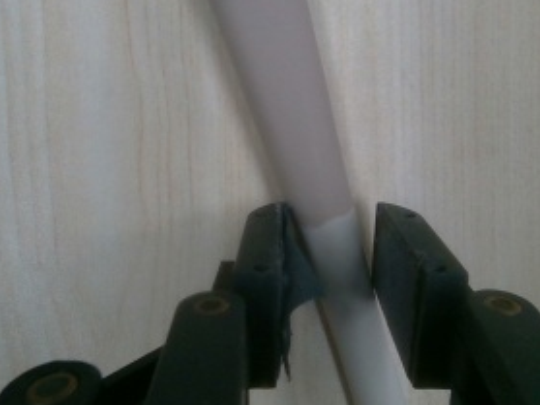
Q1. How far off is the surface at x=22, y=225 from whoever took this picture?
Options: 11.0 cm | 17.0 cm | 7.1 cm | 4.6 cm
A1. 11.0 cm

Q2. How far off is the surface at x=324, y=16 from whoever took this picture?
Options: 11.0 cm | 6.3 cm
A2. 11.0 cm

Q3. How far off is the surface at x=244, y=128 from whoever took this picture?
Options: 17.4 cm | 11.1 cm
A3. 11.1 cm

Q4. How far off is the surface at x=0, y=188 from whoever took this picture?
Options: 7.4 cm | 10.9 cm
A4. 10.9 cm

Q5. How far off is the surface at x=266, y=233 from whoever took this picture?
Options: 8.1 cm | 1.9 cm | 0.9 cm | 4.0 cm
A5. 8.1 cm

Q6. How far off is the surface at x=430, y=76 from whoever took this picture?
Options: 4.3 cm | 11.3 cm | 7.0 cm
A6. 11.3 cm

